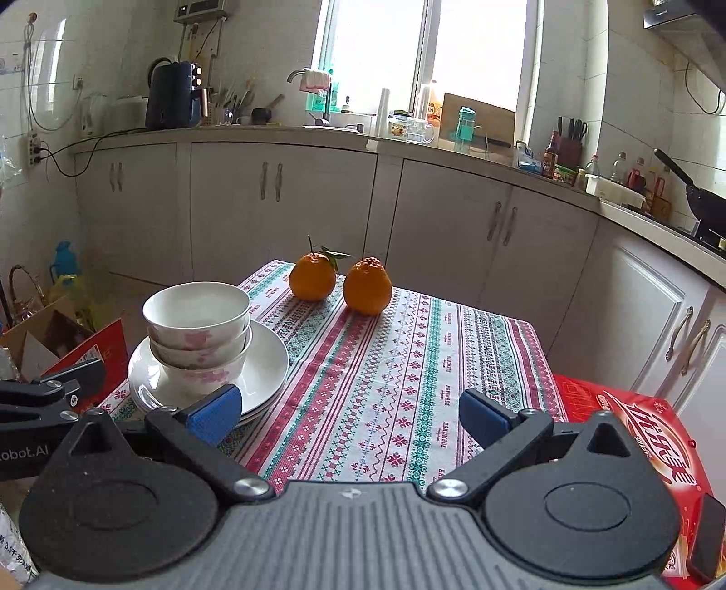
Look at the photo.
Input: quick check: the surface at x=604, y=278 or the surface at x=294, y=27 closer to cam? Tell me briefly.
Output: That's the surface at x=604, y=278.
Input: quick check: the surface at x=112, y=323 or the surface at x=593, y=95 closer to cam? Tell me briefly.
Output: That's the surface at x=112, y=323.
Input: How far away from the viewer does the surface at x=244, y=226 sit in metres? Tell me briefly.
Output: That's 1.251 meters.
Input: Give an estimate of the distance between the surface at x=198, y=194 and the surface at x=202, y=173. In metres, please. Tell me briefly.
Output: About 0.090 meters apart.
Input: Let me know the depth of the surface at x=198, y=194. In metres, please. Tell me briefly.
Output: Close to 1.216 meters.
Input: the depth at the surface at x=202, y=173 in metres? Tell me briefly.
Output: It's roughly 1.171 meters from the lens.
